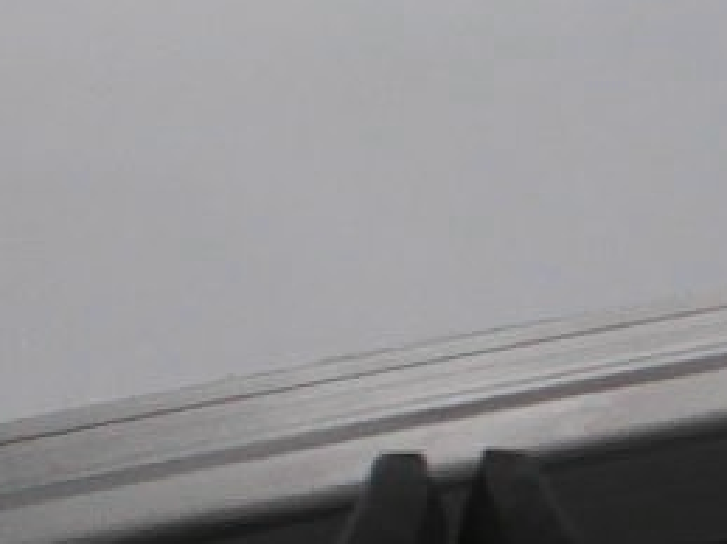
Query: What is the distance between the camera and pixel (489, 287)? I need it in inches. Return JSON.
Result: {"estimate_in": 7.8}
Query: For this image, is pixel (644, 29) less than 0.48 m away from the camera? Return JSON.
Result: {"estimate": true}
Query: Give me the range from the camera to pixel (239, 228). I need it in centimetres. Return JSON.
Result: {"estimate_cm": 20.0}
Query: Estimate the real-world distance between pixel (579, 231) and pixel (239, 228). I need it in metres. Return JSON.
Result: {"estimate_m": 0.049}
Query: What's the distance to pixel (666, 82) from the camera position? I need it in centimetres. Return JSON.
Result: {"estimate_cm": 20.5}
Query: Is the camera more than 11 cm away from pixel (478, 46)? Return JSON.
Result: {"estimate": true}
